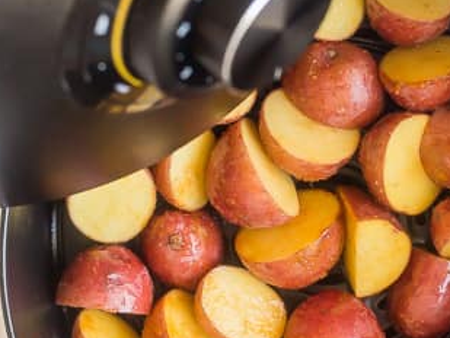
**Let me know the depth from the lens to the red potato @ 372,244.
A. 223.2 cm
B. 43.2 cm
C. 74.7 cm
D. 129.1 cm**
C

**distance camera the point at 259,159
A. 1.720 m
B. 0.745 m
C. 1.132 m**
B

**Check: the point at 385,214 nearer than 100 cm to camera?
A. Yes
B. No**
A

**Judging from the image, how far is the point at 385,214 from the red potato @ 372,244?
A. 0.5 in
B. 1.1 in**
A

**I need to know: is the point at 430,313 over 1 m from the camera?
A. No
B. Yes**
A

